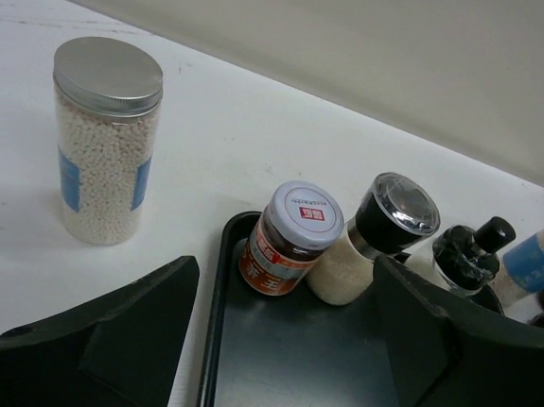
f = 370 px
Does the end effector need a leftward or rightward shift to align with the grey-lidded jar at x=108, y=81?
left

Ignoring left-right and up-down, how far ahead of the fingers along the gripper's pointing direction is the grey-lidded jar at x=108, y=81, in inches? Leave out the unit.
4

